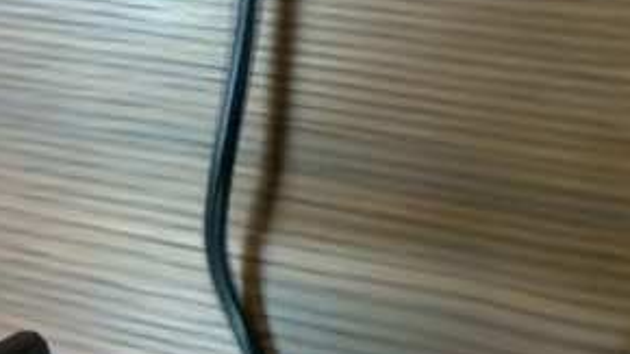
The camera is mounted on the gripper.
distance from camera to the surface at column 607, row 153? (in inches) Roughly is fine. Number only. 4
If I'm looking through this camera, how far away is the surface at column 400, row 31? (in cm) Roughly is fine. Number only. 10
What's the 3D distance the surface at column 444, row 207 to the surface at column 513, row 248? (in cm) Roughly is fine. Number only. 1
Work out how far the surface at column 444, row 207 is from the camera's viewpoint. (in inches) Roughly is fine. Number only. 4
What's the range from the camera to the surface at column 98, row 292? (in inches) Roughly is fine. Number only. 5
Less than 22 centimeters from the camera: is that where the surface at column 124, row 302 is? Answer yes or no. yes
